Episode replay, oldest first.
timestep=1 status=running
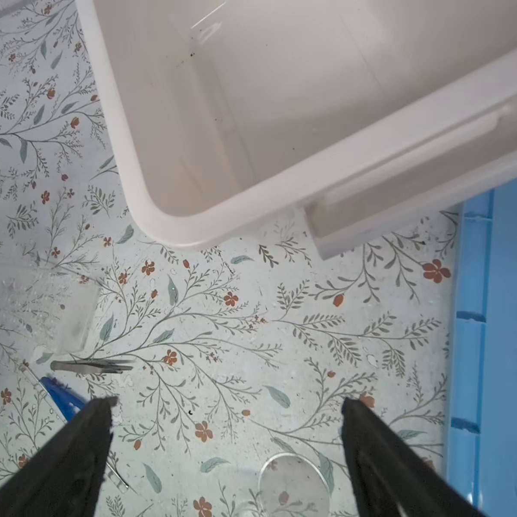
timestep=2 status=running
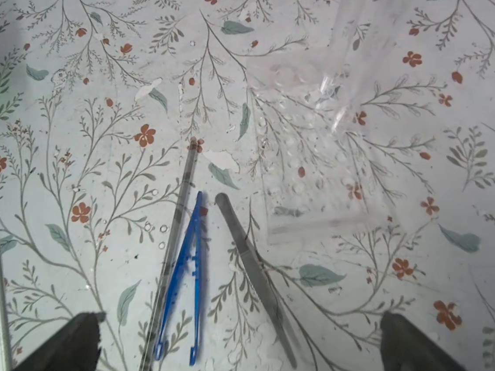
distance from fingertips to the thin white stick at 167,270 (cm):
13
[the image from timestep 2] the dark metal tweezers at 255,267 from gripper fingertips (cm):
11
